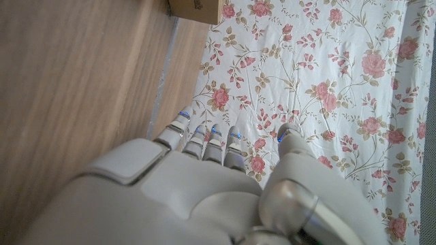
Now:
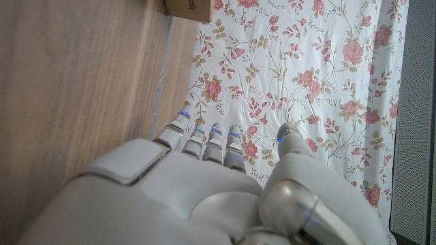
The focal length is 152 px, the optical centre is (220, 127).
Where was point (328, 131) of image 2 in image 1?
[344, 149]
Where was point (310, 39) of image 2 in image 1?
[326, 49]
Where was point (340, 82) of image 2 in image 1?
[359, 96]
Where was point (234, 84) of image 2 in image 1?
[243, 93]
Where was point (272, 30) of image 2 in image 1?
[285, 39]
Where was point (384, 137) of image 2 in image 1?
[411, 159]
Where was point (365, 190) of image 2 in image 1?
[388, 220]
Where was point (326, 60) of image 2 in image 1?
[344, 73]
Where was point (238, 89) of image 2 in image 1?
[246, 99]
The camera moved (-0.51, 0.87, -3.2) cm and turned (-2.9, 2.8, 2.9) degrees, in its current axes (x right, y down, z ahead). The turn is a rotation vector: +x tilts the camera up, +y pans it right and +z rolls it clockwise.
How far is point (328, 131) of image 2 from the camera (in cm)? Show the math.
Same point in image 1: (344, 149)
Lens distortion: small
Corrected for the turn = (344, 149) rotated by (2.9, -2.8, -2.9) degrees = (332, 135)
Disparity in x = 332 - 328 = 4 px, too small to triangulate
Depth ≈ 58.7 cm
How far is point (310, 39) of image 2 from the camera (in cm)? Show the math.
Same point in image 1: (326, 49)
Lens distortion: small, but non-square pixels can throw off triangulation
Depth ≈ 58.5 cm
